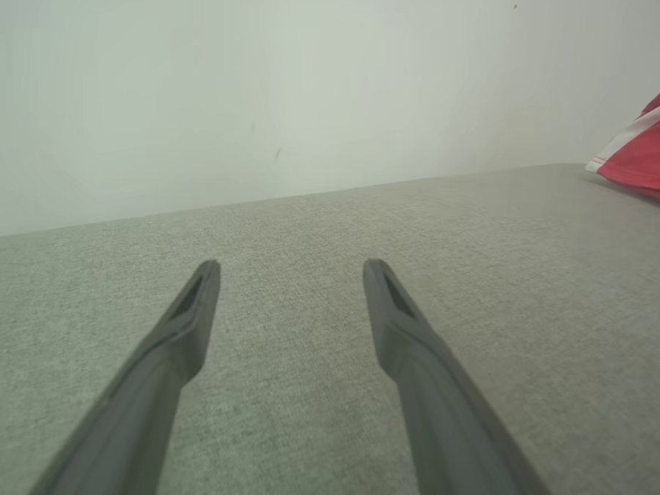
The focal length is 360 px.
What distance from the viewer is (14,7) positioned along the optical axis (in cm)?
29.1

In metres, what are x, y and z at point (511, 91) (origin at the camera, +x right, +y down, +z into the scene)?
(0.326, -0.282, 0.684)

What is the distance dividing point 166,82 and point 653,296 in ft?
1.512

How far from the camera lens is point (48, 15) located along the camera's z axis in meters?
0.308

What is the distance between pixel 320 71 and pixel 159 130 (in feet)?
0.729

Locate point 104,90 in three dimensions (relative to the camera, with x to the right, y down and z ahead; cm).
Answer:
(-23.9, -16.9, 35.6)

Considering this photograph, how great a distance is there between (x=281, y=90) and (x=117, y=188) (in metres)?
0.238

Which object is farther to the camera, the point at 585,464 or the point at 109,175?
the point at 109,175

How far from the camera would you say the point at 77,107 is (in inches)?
13.69

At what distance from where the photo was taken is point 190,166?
17.13 inches

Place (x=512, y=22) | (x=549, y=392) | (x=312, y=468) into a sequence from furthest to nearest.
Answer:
(x=512, y=22) > (x=549, y=392) > (x=312, y=468)

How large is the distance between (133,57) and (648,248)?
0.501 m

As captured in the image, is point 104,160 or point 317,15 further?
point 317,15

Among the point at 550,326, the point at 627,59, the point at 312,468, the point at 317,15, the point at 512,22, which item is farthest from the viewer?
the point at 627,59

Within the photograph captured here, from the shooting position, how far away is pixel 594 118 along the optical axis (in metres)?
0.855

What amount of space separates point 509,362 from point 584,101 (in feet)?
2.869

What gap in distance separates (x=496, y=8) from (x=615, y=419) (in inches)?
25.58

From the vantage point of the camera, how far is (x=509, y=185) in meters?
0.436

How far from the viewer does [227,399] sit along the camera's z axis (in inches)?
4.74

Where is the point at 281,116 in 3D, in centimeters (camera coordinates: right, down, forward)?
(-6.4, -17.4, 47.4)

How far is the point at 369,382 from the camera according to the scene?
13.5 centimetres

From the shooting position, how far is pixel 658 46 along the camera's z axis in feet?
2.831

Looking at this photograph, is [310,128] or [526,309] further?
[310,128]
